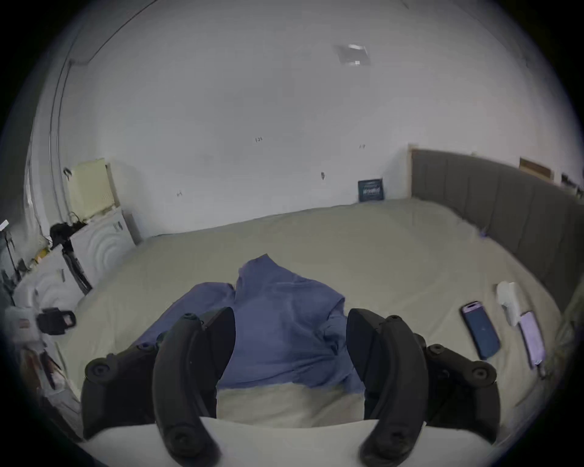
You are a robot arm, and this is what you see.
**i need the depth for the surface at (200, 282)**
Around 53.0 cm

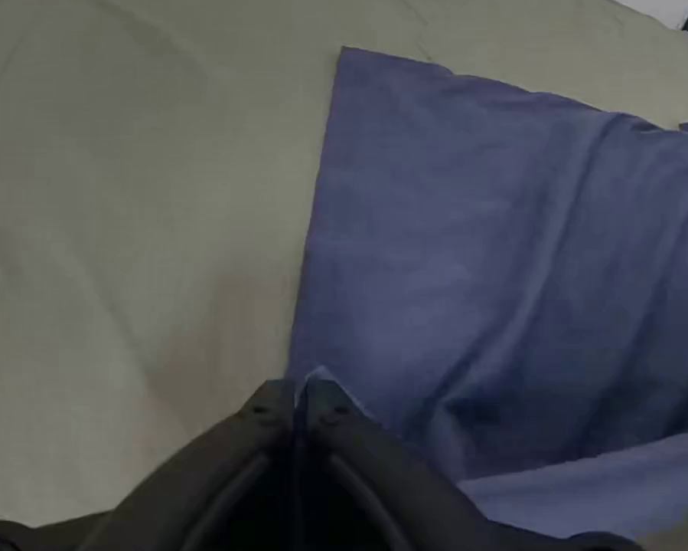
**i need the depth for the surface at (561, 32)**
Around 52.9 cm

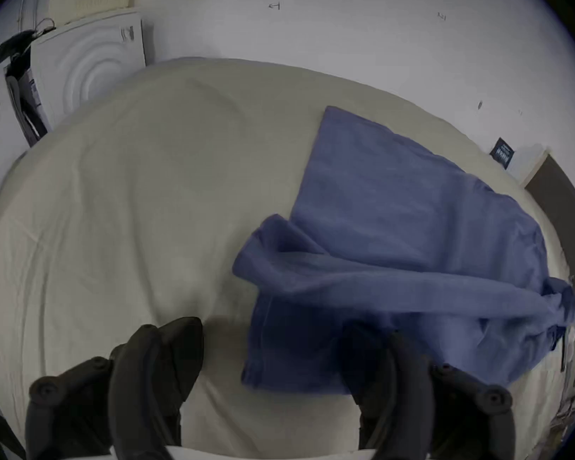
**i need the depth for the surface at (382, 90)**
Around 62.3 cm

